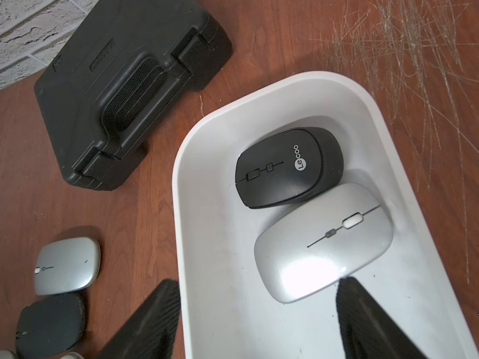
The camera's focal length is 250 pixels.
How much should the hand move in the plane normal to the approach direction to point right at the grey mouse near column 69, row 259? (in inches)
Move the gripper 9.0 in to the left and 6.1 in down.
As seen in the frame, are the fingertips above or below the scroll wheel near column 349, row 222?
The fingertips appear below the scroll wheel near column 349, row 222 in the frame.
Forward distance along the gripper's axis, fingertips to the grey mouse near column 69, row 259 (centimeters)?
That'd be 14.9 cm.
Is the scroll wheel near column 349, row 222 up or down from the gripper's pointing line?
Shift down.
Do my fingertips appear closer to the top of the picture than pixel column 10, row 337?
Yep.
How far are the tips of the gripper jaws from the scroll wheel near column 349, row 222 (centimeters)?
Something like 11.3 cm.
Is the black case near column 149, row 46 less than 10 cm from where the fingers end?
nope
